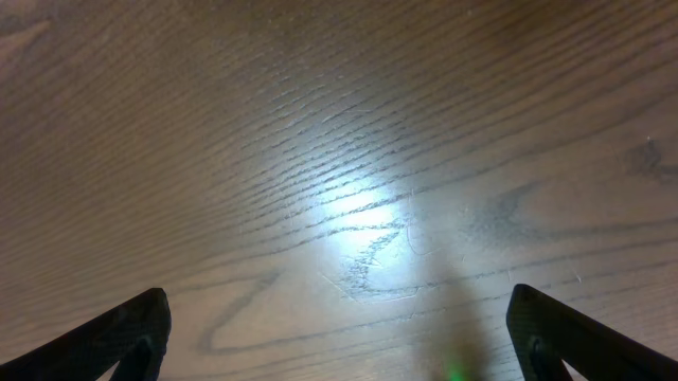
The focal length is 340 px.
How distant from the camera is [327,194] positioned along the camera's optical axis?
19.7 centimetres

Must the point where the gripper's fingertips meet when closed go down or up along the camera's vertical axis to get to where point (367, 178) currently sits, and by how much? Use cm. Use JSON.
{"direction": "up", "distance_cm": 4.1}

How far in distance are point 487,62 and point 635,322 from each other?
197mm

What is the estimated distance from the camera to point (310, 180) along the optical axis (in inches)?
7.64

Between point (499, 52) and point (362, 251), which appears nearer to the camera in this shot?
point (499, 52)

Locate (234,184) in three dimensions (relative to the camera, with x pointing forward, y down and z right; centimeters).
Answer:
(20.0, -0.3, -5.9)

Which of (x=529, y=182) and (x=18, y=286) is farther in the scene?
(x=18, y=286)

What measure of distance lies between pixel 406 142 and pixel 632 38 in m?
0.105

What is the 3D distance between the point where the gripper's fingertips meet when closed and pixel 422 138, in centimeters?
11.1

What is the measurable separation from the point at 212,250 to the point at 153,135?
80 mm

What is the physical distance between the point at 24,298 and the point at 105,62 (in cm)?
21.4

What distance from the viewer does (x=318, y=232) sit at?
210 millimetres

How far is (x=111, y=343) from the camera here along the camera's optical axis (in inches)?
2.92

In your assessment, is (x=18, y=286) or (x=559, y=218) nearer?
(x=559, y=218)

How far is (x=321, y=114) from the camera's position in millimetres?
176

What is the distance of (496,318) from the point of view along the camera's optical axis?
0.744 feet

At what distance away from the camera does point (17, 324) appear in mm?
280

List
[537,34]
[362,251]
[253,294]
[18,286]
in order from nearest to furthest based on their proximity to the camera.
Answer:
[537,34] < [362,251] < [253,294] < [18,286]

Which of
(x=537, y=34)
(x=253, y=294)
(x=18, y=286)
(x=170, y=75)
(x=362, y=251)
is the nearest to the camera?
(x=537, y=34)

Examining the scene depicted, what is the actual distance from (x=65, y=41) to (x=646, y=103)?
0.932 ft

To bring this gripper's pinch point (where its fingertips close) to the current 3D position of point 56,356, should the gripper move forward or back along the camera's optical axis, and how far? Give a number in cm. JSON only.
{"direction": "back", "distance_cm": 3.3}

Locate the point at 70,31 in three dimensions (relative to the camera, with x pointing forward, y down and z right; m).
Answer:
(0.170, -0.079, -0.132)

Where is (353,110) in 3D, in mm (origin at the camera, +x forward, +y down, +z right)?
(174, -40, 9)

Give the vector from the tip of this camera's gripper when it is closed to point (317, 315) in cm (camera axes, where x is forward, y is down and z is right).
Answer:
(14.7, 5.5, -1.3)

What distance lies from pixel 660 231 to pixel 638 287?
0.040 m

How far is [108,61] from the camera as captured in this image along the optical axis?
17.5 cm

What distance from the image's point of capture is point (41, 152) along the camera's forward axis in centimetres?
20.3
